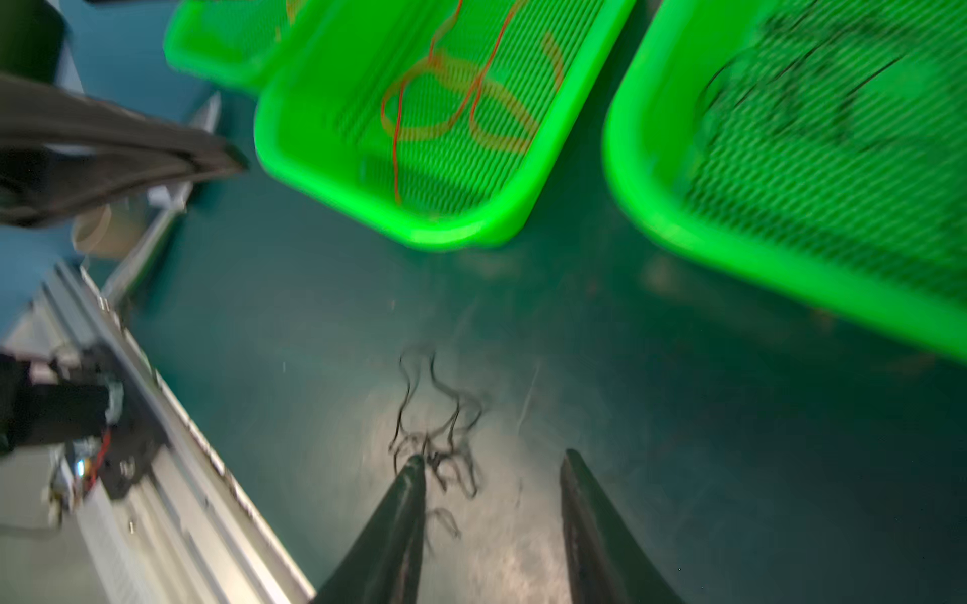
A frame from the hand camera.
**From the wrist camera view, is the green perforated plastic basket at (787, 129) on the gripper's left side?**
No

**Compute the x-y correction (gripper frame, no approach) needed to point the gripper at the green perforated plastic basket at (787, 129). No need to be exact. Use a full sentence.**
The gripper should go 21 cm to the right and 7 cm up.

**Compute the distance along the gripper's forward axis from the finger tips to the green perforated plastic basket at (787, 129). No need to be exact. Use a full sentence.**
Projected onto the approach axis, the distance from the fingertips to the green perforated plastic basket at (787, 129) comes to 20 cm.

